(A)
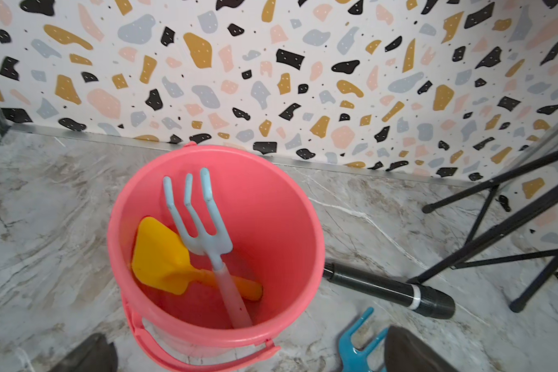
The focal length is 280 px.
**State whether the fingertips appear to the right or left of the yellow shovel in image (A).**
right

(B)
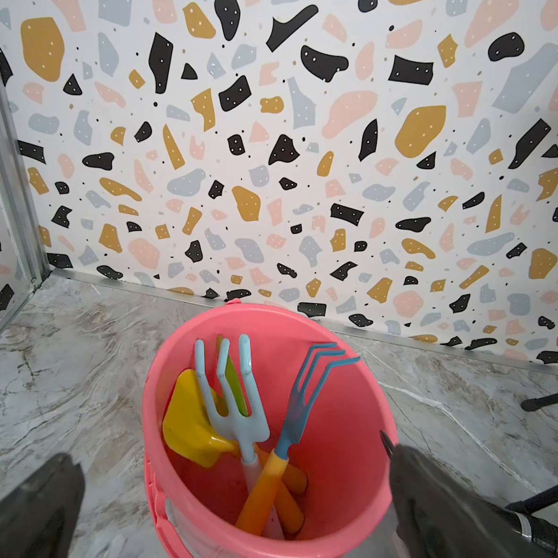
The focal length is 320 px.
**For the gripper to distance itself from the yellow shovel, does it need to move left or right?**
right

